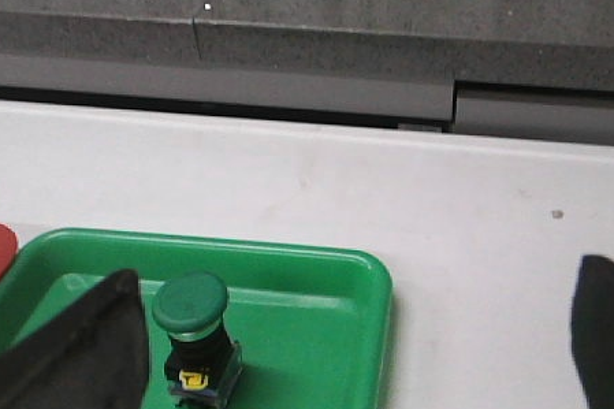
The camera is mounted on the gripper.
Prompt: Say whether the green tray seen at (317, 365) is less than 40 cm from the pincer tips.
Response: yes

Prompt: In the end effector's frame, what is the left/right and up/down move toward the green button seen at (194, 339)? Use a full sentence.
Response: To center the green button seen at (194, 339) on the tool axis, the gripper moves 8.5 cm to the left and 15.5 cm down.

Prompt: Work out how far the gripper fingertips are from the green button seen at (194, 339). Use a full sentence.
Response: The gap from the gripper tips to the green button seen at (194, 339) is around 26.2 cm.

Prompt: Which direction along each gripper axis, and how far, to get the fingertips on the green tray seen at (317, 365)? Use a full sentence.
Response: Using the gripper's own axes, the move from the fingertips to the green tray seen at (317, 365) is 2.4 cm to the left, 20.7 cm down and 23.5 cm forward.

